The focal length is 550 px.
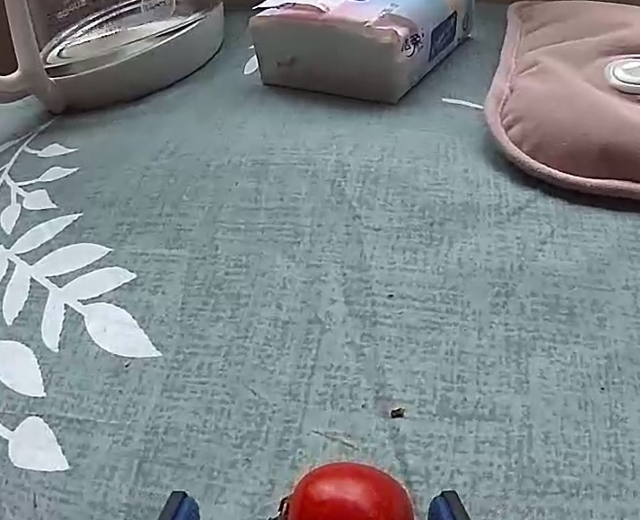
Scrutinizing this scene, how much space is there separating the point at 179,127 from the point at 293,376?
0.184m

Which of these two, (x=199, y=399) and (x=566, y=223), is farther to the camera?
(x=566, y=223)

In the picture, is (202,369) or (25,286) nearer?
(202,369)

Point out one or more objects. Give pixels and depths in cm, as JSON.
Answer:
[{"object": "tissue pack", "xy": [358, 25], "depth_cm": 26.9}, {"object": "pink padded warmer", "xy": [630, 139], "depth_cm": 20.3}]

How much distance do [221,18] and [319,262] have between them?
0.271m

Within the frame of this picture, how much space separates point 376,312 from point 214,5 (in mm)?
300

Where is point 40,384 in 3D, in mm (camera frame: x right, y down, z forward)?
(-99, 40, 174)

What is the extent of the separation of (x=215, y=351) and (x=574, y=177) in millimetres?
154

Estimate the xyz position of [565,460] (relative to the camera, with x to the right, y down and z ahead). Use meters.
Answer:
(0.067, 0.051, 0.131)

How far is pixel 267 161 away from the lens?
25.1 centimetres

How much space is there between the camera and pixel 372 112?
0.278 m

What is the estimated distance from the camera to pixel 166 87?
35.8 cm

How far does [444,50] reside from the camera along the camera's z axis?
1.044 feet

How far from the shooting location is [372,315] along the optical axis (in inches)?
6.98

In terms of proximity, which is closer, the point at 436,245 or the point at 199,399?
the point at 199,399

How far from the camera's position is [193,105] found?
31.9cm

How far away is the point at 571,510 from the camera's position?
0.120 m

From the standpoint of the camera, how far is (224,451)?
0.147 meters
